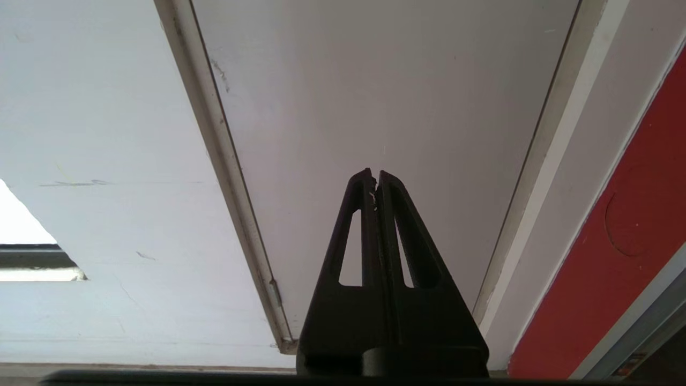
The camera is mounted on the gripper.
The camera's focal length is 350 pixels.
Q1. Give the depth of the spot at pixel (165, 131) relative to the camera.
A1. roughly 558 millimeters

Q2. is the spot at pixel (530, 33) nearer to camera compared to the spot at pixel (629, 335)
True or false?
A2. true

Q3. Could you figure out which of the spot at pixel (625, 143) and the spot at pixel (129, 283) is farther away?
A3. the spot at pixel (129, 283)

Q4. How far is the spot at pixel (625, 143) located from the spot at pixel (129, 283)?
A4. roughly 1048 millimeters

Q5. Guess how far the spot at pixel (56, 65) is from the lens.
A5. roughly 496 millimeters

